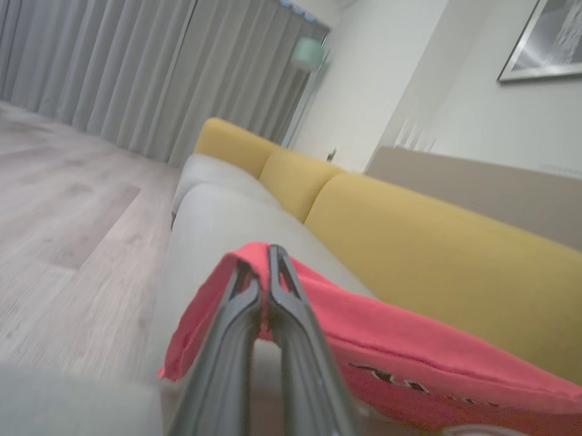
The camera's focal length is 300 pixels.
In this photo, of the surface at (16, 223) and the yellow backrest at (450, 260), the one closer to the camera is the yellow backrest at (450, 260).
The distance of the surface at (259, 118) from the yellow backrest at (450, 260) is about 3.08 m.
Out of the surface at (259, 118) and the surface at (404, 183), the one further from the camera is the surface at (259, 118).
Ranking the surface at (567, 60) and the surface at (217, 69) by depth, the farther comes out as the surface at (217, 69).
distance from the surface at (16, 223) to the surface at (310, 62) is roughly 2.77 m
Between the surface at (280, 77) and the surface at (310, 62), the nearer to the camera turns out to be the surface at (310, 62).
The straight-line distance between the surface at (404, 183) and the surface at (217, 69) is 2.58 m.
